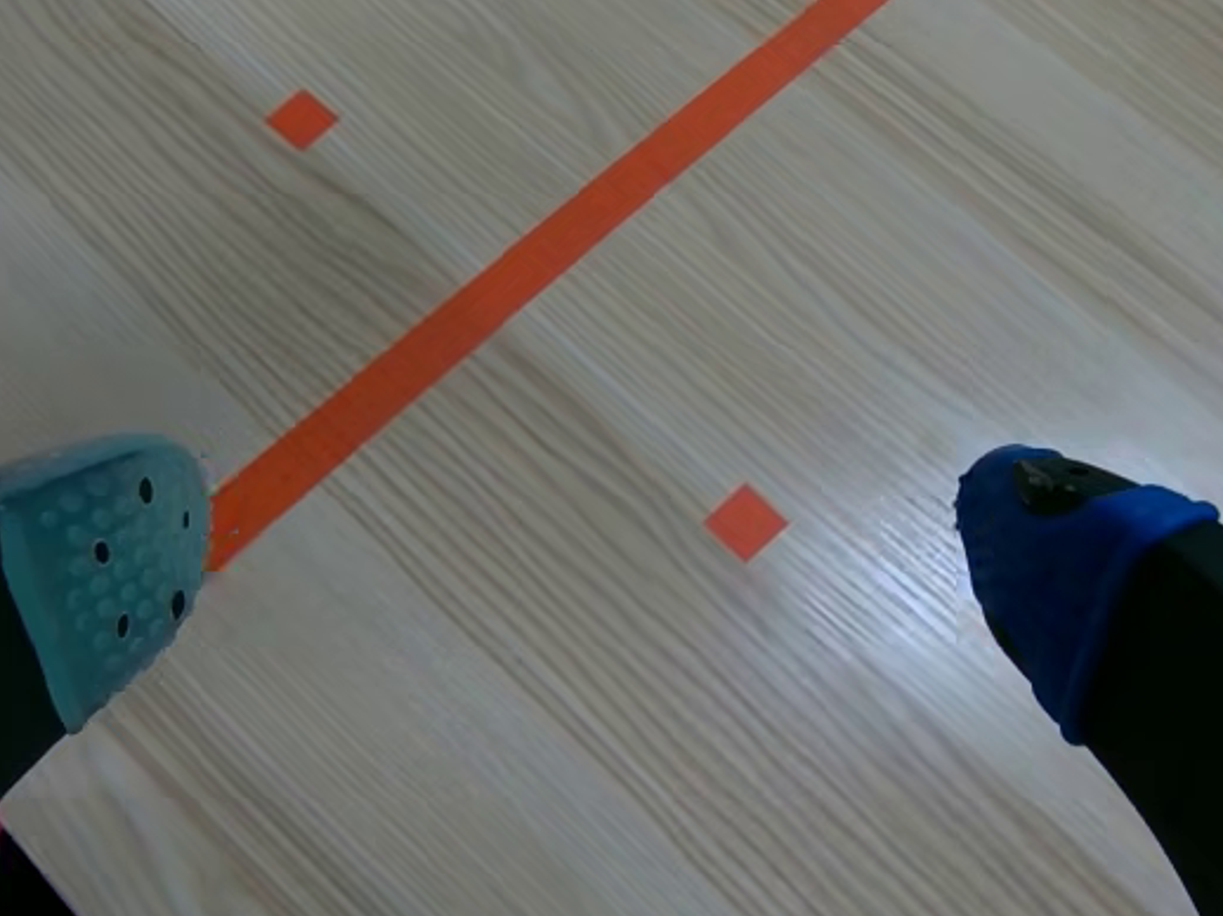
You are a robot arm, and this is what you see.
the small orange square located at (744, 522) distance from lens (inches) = 11.8
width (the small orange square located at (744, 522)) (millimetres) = 19
